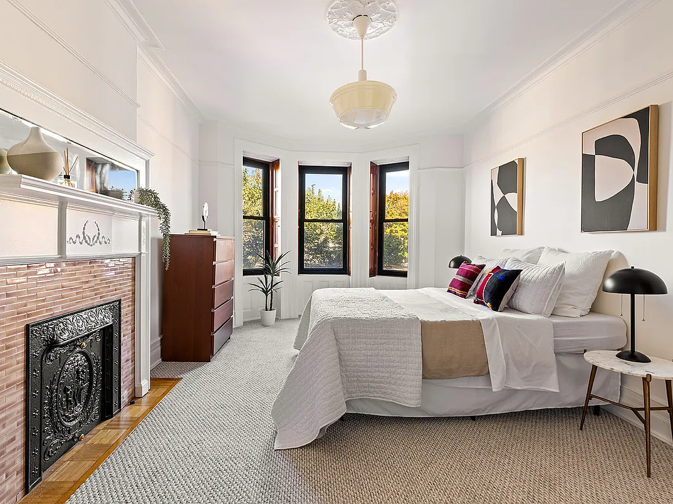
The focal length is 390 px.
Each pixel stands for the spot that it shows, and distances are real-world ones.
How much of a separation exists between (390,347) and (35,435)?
6.09 ft

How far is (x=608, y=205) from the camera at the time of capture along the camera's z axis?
2737 millimetres

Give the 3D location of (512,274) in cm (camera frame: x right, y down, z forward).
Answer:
(132, 17, 294)

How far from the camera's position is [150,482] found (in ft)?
5.90

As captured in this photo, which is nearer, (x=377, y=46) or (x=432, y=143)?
(x=377, y=46)

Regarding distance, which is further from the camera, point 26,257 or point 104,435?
point 104,435

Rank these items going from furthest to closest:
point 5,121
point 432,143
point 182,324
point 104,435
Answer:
point 432,143 → point 182,324 → point 104,435 → point 5,121

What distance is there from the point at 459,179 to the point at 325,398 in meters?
3.93

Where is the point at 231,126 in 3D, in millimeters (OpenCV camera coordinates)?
(-1380, -1655, 5028)

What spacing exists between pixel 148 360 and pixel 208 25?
251 centimetres

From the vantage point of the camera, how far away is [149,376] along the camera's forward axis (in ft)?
9.98

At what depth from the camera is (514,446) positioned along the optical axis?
2.21 metres

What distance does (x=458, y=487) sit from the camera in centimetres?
183

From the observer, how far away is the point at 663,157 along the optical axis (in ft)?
7.81

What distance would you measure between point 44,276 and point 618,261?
135 inches

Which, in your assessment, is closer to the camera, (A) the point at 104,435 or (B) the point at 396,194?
(A) the point at 104,435

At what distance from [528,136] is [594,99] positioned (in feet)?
2.77

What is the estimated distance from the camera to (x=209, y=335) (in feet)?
12.0

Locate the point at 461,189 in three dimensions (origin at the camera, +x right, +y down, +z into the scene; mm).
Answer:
(1671, -833, 5229)

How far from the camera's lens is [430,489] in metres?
1.81

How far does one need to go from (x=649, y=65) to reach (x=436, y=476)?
2.73 meters

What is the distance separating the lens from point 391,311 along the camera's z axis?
2668mm

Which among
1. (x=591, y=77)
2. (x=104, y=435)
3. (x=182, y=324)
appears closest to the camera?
(x=104, y=435)
